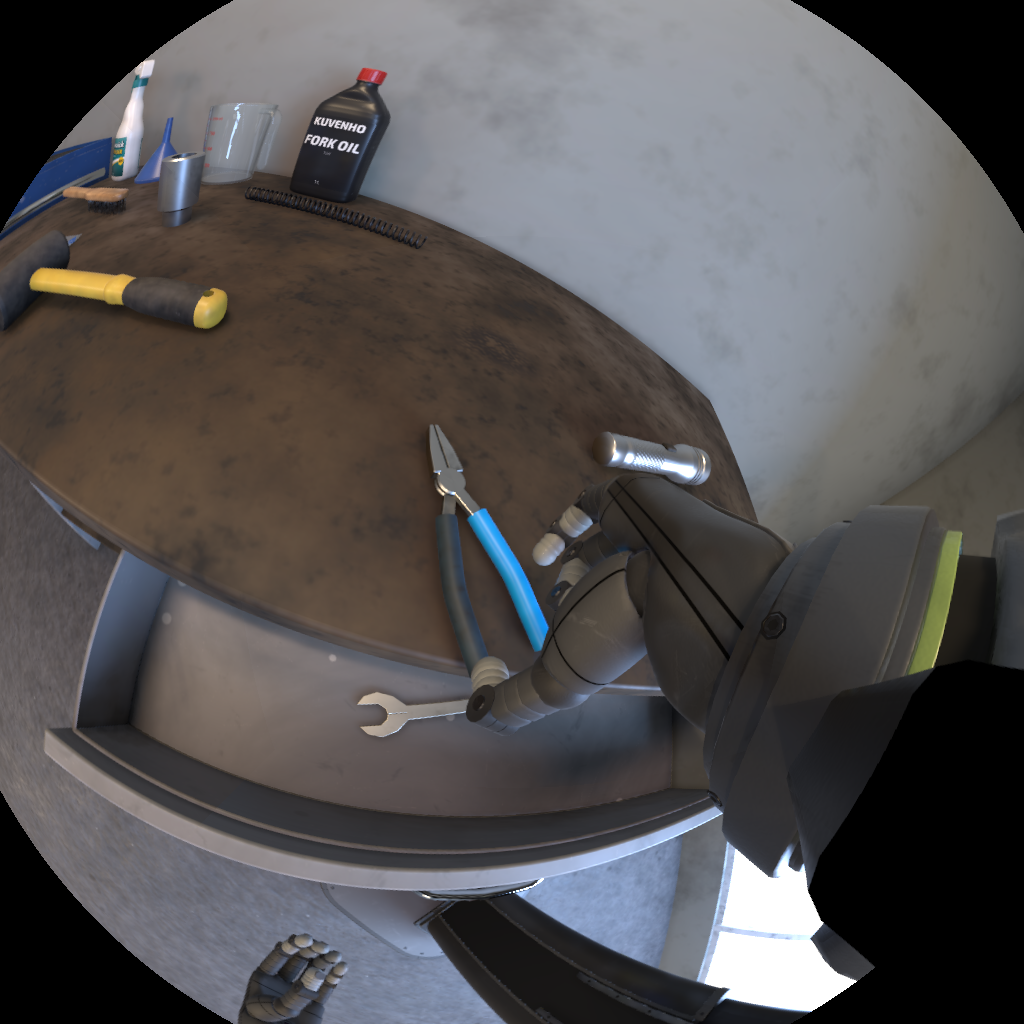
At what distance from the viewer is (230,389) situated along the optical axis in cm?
15.7

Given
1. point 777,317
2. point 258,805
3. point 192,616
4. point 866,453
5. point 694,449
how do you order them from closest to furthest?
point 258,805 → point 192,616 → point 694,449 → point 777,317 → point 866,453

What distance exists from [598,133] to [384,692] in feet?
2.520

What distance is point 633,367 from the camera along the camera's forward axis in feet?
1.619

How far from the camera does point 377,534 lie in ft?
0.568

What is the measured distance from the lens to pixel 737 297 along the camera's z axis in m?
0.485

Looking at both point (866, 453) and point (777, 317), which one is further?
point (866, 453)

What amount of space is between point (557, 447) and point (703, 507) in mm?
215

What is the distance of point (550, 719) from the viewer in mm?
327

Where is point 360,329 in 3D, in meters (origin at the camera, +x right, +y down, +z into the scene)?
(-0.120, -0.145, 0.235)

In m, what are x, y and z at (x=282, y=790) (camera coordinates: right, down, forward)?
(-0.183, 0.222, 0.174)

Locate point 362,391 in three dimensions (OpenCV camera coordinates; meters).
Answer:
(-0.099, -0.080, 0.210)

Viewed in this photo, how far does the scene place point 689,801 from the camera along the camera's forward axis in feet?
0.864

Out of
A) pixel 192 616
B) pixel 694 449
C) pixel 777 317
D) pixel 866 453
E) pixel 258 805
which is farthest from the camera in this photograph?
pixel 866 453

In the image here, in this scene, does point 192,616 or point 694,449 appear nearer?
point 192,616

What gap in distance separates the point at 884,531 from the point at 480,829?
32.3 centimetres

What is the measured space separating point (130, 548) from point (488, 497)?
0.219m

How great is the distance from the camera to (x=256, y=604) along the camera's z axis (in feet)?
0.412

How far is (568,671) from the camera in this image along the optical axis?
8.0 cm

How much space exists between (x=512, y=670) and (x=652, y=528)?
13.1cm

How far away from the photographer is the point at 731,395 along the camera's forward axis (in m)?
0.676

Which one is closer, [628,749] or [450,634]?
[450,634]

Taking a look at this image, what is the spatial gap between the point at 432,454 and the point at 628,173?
56.6 centimetres
